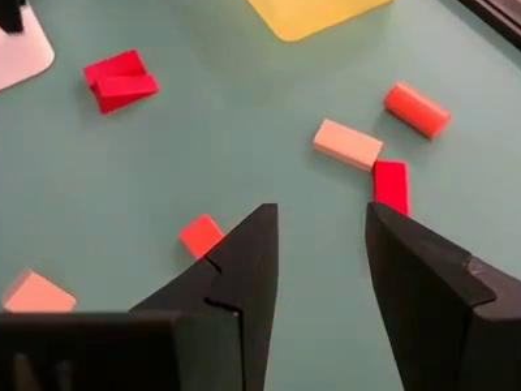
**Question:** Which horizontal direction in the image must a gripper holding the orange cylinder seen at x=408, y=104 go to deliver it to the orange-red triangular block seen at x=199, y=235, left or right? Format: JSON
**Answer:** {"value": "left"}

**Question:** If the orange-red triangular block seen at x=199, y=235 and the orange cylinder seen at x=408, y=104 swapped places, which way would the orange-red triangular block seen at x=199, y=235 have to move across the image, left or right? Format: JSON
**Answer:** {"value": "right"}

